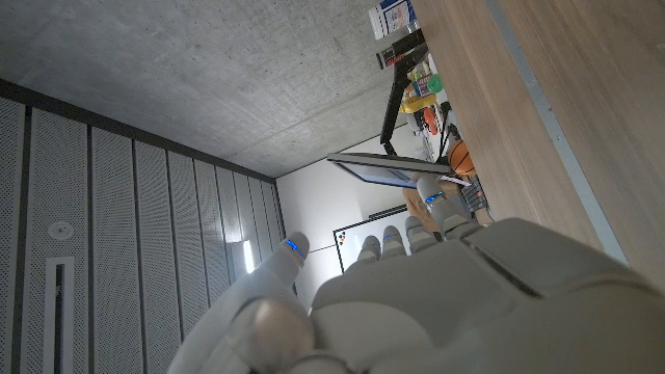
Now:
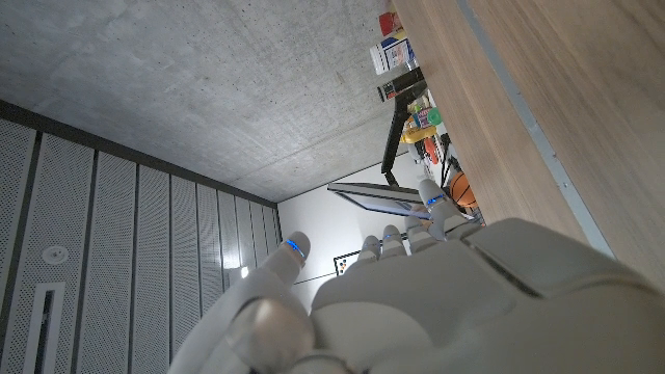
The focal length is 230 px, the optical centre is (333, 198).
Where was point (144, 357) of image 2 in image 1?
[156, 325]
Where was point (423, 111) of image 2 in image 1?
[423, 79]
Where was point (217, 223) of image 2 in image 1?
[217, 200]
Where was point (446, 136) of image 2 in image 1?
[446, 104]
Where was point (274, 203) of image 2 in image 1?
[272, 178]
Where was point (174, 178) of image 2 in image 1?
[170, 154]
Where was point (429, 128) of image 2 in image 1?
[429, 96]
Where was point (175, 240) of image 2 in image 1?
[176, 215]
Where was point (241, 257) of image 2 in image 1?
[243, 231]
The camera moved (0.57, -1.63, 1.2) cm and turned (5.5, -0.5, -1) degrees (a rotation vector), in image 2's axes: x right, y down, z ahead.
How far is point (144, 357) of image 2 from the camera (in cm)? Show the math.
In image 1: (156, 325)
Lens distortion: small, but non-square pixels can throw off triangulation
Depth by eye ≈ 117.0 cm
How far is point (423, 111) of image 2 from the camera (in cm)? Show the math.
In image 1: (423, 79)
Lens distortion: small, but non-square pixels can throw off triangulation
Depth by eye ≈ 115.5 cm
